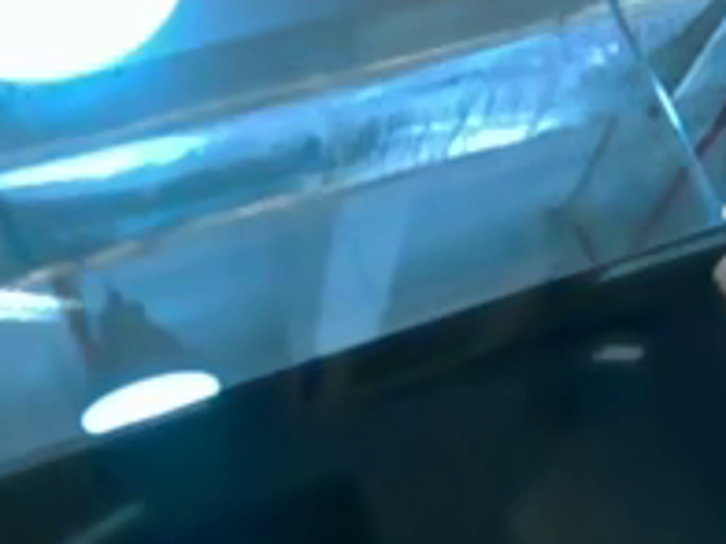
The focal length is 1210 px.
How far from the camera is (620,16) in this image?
3.04 meters

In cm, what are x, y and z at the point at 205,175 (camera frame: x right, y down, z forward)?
(-37.1, -23.3, 308.8)

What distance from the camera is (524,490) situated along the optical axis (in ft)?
12.21

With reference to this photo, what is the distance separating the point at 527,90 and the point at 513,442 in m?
1.20

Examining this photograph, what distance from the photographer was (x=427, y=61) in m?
3.00

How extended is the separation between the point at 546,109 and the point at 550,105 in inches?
0.61

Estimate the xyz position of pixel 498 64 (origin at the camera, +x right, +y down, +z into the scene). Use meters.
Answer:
(0.353, -0.522, 3.066)

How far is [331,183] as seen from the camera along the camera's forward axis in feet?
10.59

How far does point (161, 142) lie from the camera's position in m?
2.97

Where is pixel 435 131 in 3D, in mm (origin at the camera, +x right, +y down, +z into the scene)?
(203, -366, 3192)

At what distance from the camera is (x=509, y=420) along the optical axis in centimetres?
382.0

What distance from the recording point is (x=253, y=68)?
2.89 metres

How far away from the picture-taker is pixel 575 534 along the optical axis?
3649 mm

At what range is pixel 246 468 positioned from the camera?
149.13 inches
